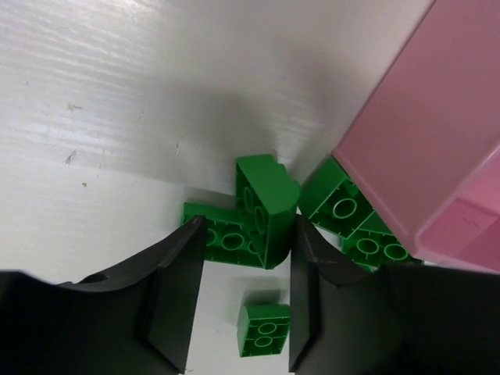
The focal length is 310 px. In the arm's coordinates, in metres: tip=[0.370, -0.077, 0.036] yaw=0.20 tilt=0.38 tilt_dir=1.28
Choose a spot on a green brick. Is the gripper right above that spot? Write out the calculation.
Green brick: at (262, 323)
Where the gripper would land: (232, 203)
Error right in the picture ≈ 0.016 m
Error up in the picture ≈ -0.092 m
Picture right, in the arm's axes = (cos(yaw), sin(yaw)) = (cos(0.20), sin(0.20)) = (0.980, 0.199)
Picture up, in the arm's axes = (-sin(yaw), cos(yaw)) = (-0.199, 0.980)
Move = error right · picture right + error up · picture up = 0.016 · (0.980, 0.199) + (-0.092) · (-0.199, 0.980) = (0.034, -0.087) m
Target = tip + move = (0.370, -0.077) + (0.034, -0.087) = (0.404, -0.164) m
Length of the move = √(0.034² + (-0.087)²) = 0.093 m
Lined up (within 0.02 m)? 0.093 ≥ 0.02, so no
